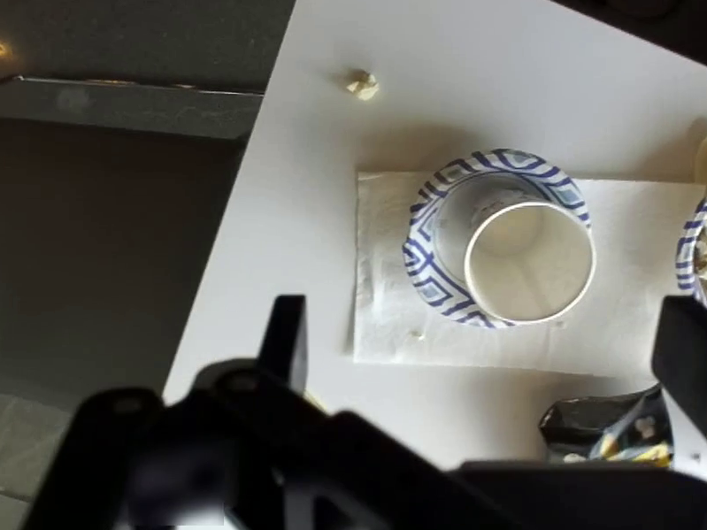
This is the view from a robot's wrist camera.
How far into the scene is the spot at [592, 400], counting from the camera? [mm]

about 577 mm

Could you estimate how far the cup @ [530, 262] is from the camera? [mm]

about 474 mm

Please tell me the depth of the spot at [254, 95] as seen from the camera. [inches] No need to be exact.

about 50 in

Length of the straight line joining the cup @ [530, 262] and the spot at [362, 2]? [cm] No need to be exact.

about 24 cm

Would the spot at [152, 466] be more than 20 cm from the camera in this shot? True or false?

false

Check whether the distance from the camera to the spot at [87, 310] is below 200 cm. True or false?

true

